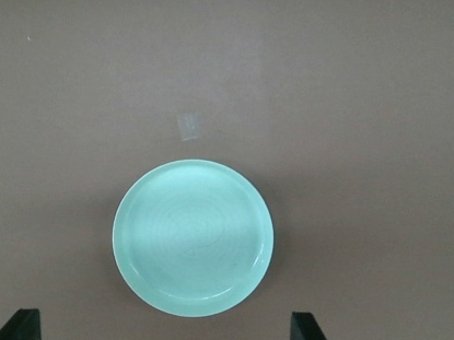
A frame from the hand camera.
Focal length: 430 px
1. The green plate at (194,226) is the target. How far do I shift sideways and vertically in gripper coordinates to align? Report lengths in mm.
It's 10 millimeters right and 45 millimeters down.
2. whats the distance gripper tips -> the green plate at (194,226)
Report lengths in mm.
Around 336 millimeters to the green plate.
